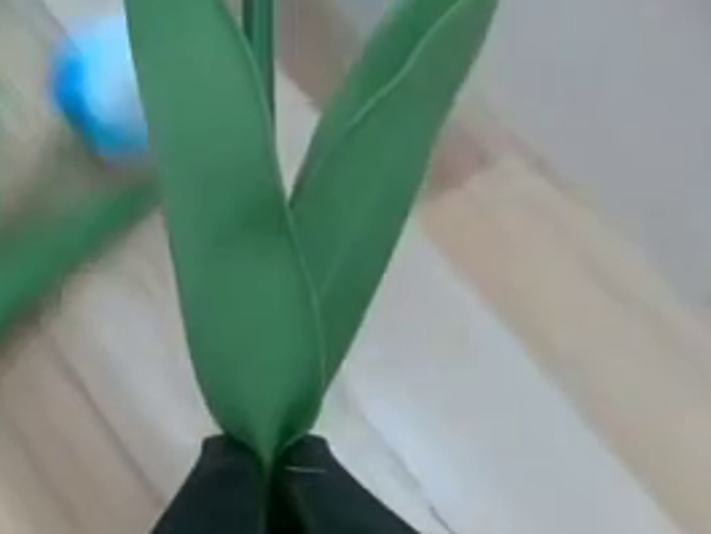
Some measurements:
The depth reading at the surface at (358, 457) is 8.5 in.
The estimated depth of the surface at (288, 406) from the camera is 4.0 in.
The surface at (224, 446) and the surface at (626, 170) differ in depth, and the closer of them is the surface at (224, 446).
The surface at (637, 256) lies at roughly 9.8 in from the camera.
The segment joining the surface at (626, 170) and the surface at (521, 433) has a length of 3.2 in.
